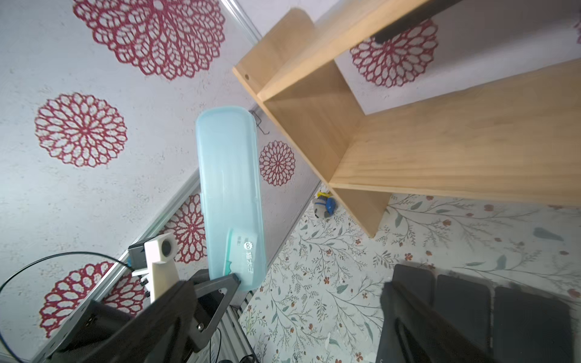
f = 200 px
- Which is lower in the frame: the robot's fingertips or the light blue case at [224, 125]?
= the robot's fingertips
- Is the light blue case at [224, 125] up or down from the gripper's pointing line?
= up
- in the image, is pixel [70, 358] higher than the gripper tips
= no
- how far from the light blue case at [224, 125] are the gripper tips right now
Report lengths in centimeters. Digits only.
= 20.8
